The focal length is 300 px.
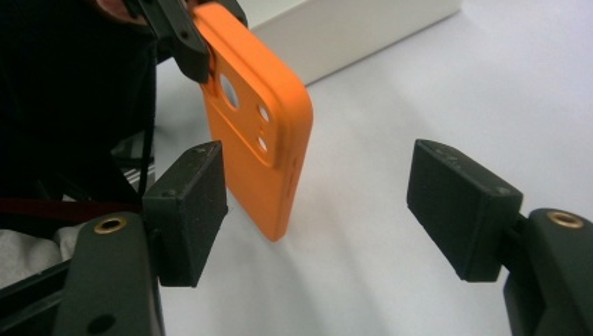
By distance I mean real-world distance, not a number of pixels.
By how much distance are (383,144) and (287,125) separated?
0.602 ft

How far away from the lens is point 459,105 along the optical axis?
0.27 metres

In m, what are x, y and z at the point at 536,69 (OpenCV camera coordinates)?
(0.216, -0.089, 0.270)

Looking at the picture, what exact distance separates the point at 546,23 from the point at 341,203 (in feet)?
0.90

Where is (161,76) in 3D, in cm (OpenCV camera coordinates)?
(-21.2, -14.7, 47.9)

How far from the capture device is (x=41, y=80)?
27.6cm

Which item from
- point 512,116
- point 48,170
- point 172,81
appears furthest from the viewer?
point 172,81

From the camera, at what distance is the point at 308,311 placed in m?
0.21

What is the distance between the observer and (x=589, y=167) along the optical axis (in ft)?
0.68

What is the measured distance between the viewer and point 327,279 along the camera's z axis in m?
0.22

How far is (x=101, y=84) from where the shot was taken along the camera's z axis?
29.8cm

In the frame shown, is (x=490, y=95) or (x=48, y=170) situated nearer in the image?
(x=490, y=95)

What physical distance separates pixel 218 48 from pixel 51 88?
26.2 centimetres

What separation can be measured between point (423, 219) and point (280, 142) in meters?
0.06

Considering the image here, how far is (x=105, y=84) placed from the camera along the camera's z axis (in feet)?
0.98

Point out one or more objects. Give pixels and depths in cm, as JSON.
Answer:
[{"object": "case", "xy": [259, 132], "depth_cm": 12.7}]

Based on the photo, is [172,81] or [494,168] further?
[172,81]

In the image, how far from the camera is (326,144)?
29.3cm
